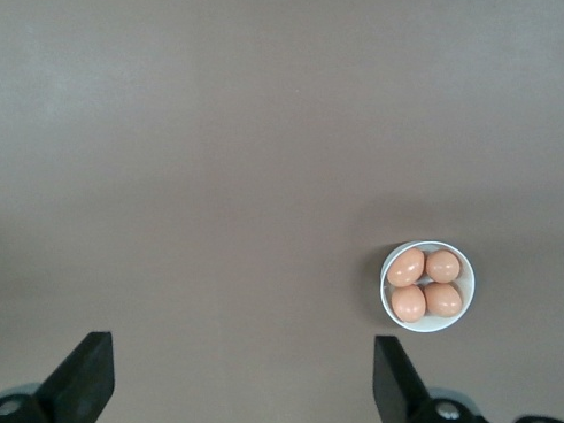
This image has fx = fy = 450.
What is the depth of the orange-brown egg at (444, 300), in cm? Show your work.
True span: about 4.1 cm
Edge pixels: (426, 300), (461, 300)
Apparent span = 461 - 426 = 35 px
Depth = focal length * true span / apparent span = 450 * 4.1 / 35 = 52.7 cm
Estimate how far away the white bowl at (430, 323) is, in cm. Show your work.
True span: about 11.5 cm
Edge pixels: (380, 286), (473, 286)
Apparent span = 473 - 380 = 93 px
Depth = focal length * true span / apparent span = 450 * 11.5 / 93 = 55.6 cm
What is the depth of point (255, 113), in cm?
56.2
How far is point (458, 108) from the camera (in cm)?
56.6
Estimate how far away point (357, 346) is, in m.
0.609
